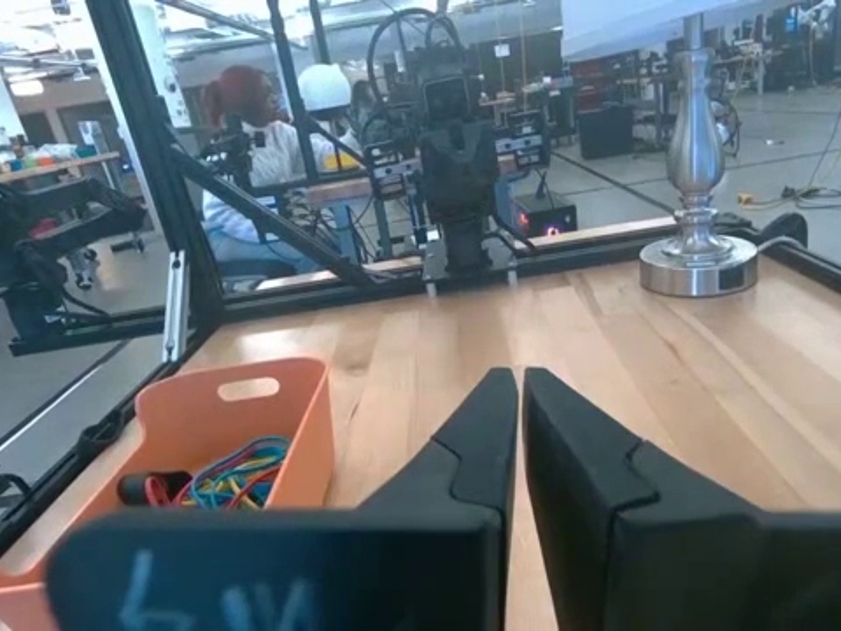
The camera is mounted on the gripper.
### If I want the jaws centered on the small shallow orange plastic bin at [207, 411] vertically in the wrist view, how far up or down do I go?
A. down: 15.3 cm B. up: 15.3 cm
A

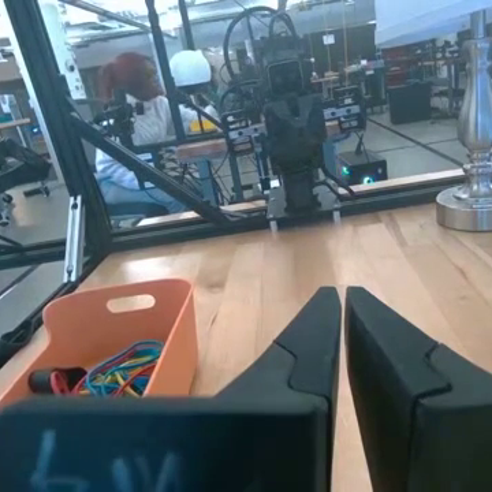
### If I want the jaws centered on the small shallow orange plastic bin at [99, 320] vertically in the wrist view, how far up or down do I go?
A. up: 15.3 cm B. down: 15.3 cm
B

